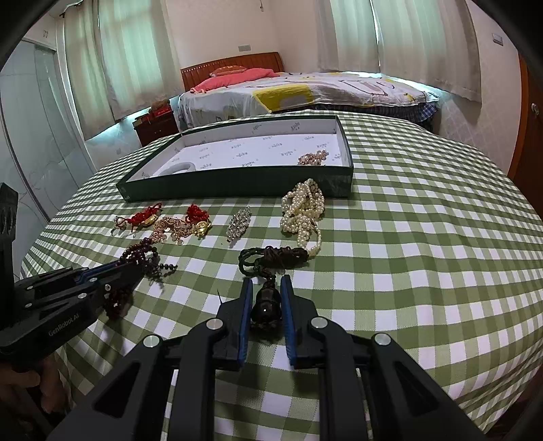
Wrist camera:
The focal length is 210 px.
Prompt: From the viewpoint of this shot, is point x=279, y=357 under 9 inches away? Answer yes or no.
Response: Yes.

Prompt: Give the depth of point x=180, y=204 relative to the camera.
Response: Approximately 9.4 inches.

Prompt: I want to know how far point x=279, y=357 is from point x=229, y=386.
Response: Close to 1.3 inches.

